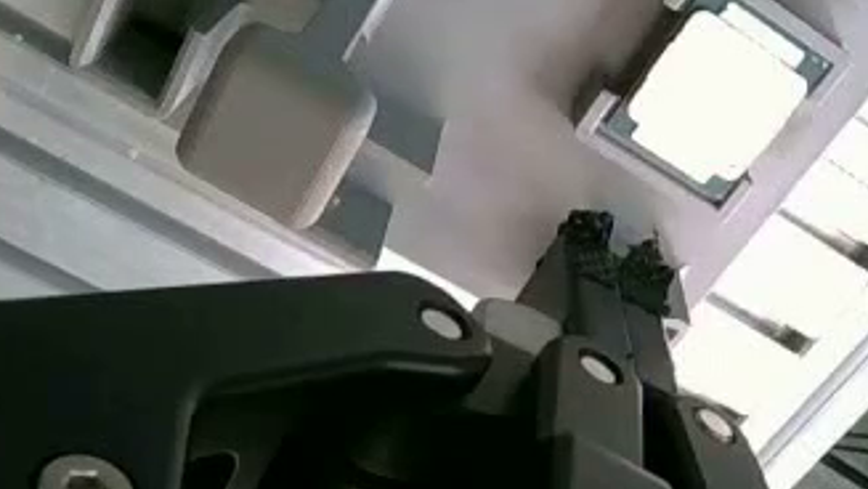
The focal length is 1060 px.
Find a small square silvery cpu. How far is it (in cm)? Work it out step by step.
Location: (731, 67)
Edge pixels: (648, 49), (776, 134)
Apparent span = √((776 − 648)² + (134 − 49)²) = 154 px
Real span ≈ 4.7 cm
Depth = focal length × real span / apparent span = 1060 × 4.7 / 154 = 32.4 cm
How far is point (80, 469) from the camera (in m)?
0.075
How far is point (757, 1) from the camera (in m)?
0.302
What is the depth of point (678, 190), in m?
0.332
